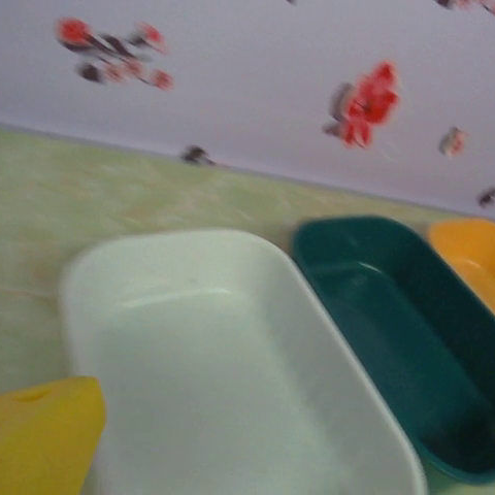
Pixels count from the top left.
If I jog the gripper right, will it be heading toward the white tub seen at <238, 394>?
no
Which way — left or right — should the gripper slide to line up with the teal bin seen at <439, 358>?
right
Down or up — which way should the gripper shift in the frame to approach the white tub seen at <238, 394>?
down
